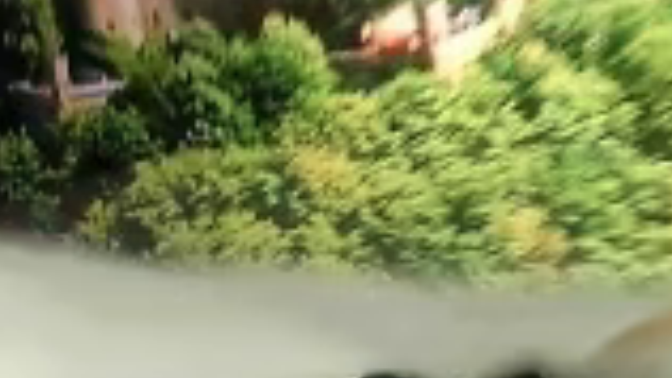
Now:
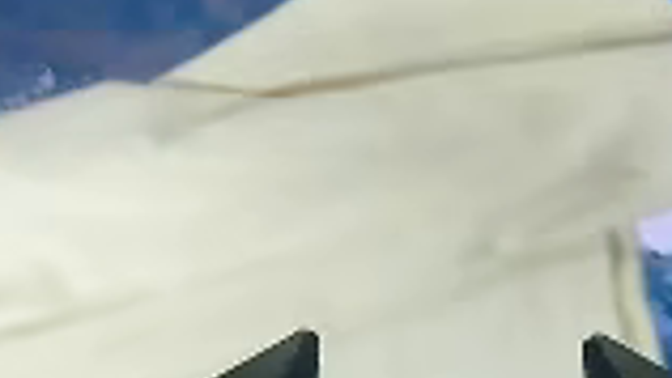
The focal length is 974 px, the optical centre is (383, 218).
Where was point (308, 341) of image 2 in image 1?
on the gripper
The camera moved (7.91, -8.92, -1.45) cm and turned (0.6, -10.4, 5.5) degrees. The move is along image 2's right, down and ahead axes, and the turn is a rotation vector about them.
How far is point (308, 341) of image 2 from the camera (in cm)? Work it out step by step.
In image 1: it moves with the camera, so can't triangulate
Depth ≈ 16.1 cm
